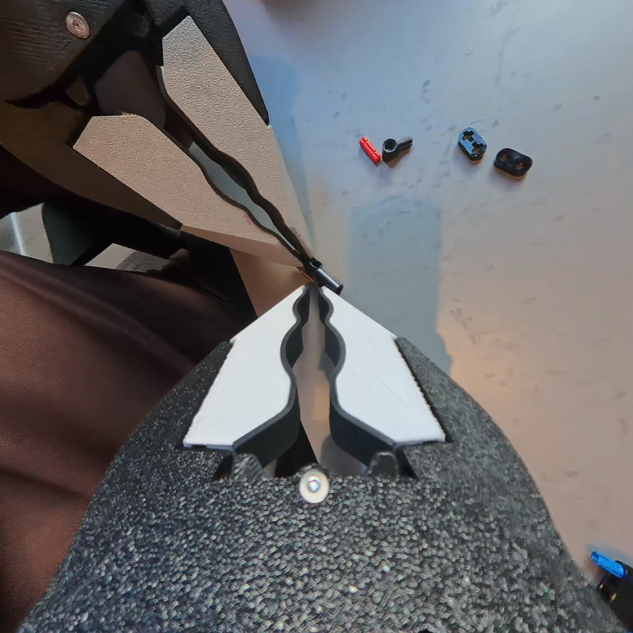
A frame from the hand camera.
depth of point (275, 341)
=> 3.8 inches
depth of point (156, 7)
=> 3.6 inches
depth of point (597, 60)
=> 4.4 inches
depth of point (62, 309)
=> 6.7 inches
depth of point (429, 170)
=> 5.4 inches
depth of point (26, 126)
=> 3.4 inches
